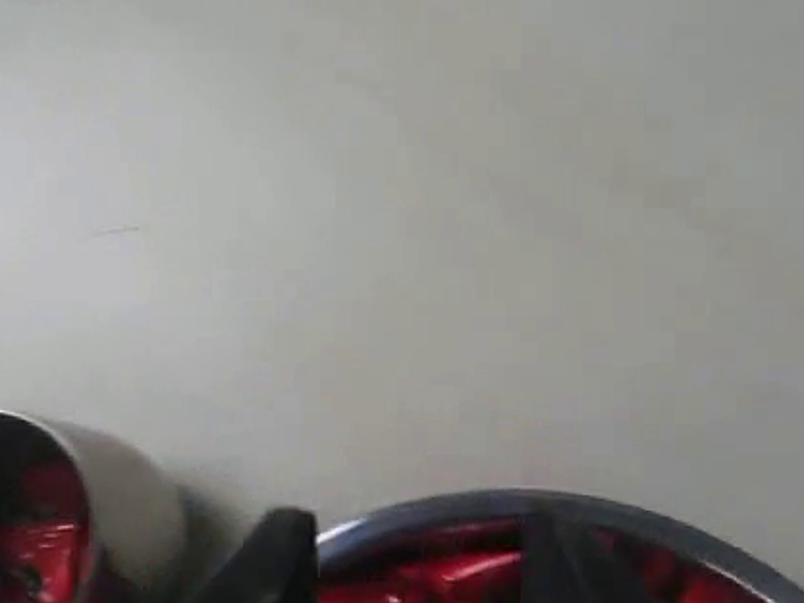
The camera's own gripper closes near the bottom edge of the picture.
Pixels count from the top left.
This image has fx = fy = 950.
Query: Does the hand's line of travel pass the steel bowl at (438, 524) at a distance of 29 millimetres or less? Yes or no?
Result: no
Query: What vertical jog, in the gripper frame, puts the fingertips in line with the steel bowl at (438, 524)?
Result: 66 millimetres down
